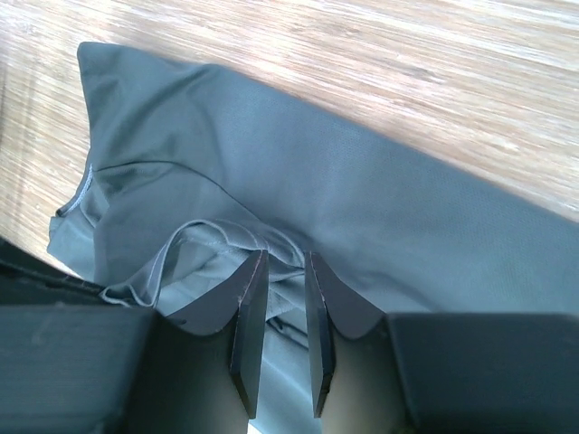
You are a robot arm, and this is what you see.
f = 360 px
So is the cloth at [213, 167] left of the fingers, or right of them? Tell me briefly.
My answer: left.
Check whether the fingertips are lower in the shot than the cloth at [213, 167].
Yes.
